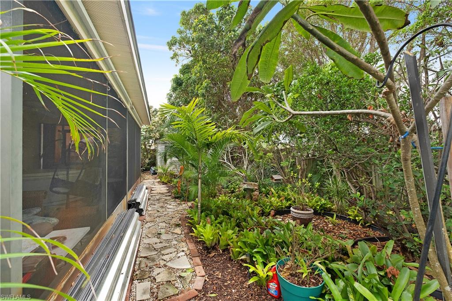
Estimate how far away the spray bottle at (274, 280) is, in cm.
182.0
